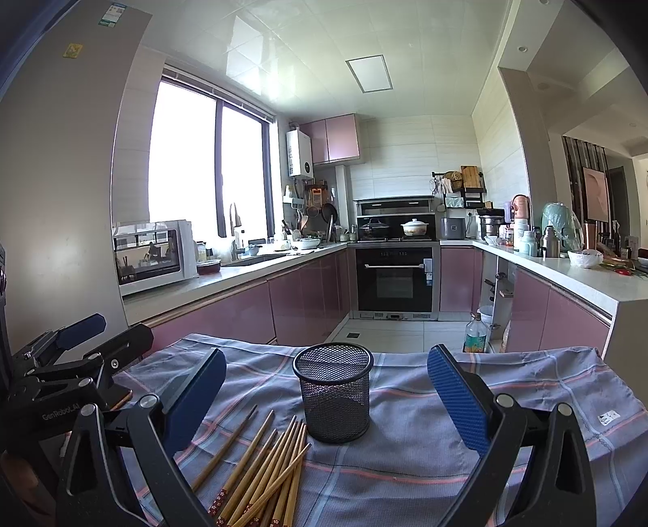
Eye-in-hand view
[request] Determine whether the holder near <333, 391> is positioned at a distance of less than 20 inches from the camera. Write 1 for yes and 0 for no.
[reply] 1
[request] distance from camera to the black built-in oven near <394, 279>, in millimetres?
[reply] 2372 millimetres or so.
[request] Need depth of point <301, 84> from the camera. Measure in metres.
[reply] That's 1.711 metres.
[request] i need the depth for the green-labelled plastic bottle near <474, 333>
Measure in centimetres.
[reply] It's roughly 149.6 centimetres from the lens.
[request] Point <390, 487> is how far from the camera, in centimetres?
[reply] Roughly 17.2 centimetres from the viewpoint.
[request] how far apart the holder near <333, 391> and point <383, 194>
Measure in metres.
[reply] It comes to 2.821 metres.
